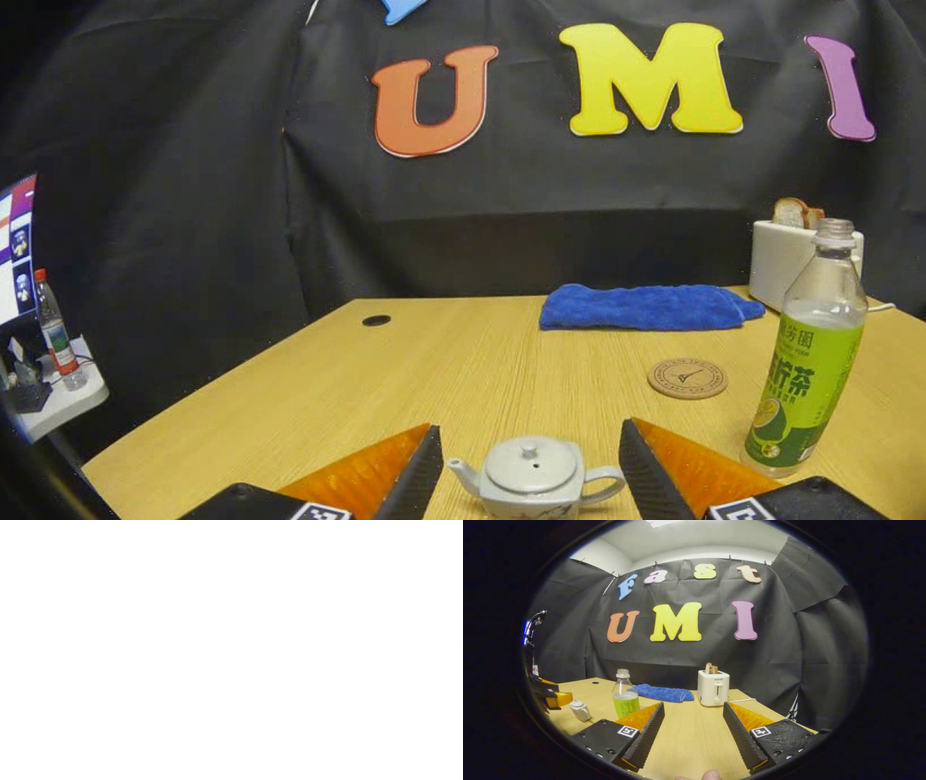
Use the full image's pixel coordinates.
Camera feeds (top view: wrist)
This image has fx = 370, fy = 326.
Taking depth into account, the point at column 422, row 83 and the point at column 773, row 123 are 734 mm apart.
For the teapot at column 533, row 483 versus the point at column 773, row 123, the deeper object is the point at column 773, row 123.
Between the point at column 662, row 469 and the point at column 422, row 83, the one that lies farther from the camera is the point at column 422, row 83.
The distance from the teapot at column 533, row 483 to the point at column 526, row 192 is 585 mm.
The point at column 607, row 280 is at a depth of 629 mm.
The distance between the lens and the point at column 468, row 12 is 682 mm.
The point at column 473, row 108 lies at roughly 692 mm from the camera.
